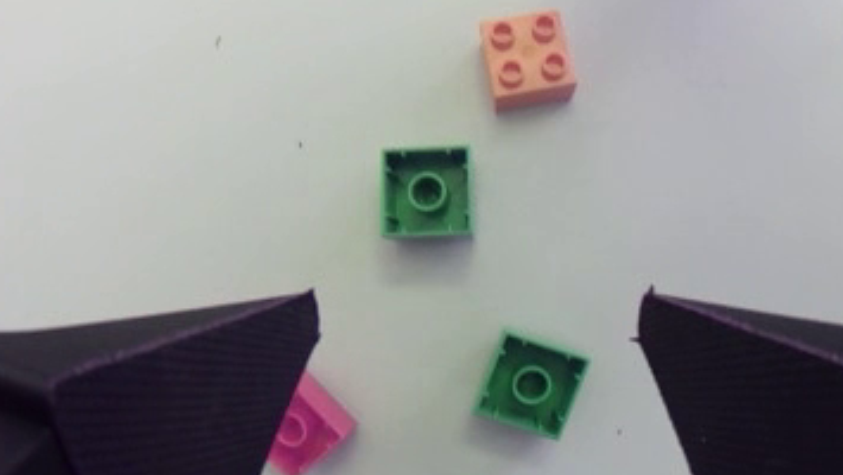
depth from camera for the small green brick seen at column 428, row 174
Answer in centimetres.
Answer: 18.5 centimeters, roughly.
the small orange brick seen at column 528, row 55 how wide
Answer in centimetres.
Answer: Maybe 3.0 centimeters.
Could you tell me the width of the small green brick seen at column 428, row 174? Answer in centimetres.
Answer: Something like 3.0 centimeters.
